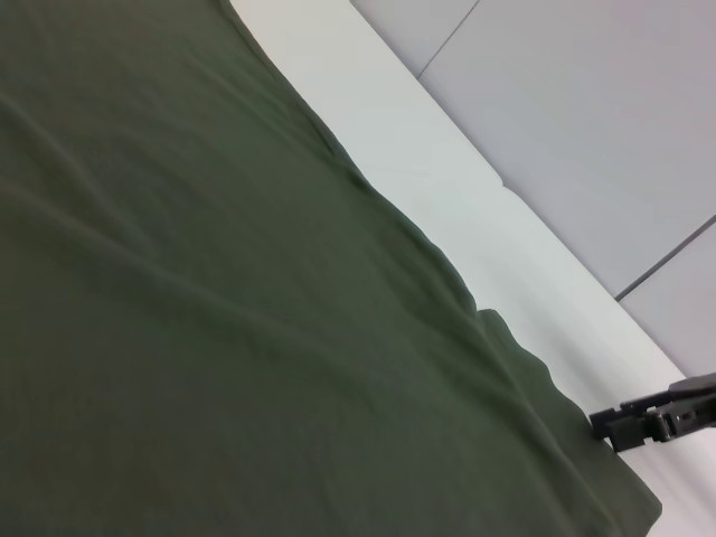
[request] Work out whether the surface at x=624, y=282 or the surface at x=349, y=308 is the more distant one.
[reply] the surface at x=624, y=282
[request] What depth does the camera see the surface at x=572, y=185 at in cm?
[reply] 78.4 centimetres
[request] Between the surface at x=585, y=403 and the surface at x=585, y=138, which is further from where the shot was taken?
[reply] the surface at x=585, y=138
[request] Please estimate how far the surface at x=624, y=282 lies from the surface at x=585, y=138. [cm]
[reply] 16.7 centimetres
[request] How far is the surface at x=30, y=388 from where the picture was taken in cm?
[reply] 24.0 centimetres
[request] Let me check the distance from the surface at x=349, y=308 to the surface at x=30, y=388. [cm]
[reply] 19.6 centimetres
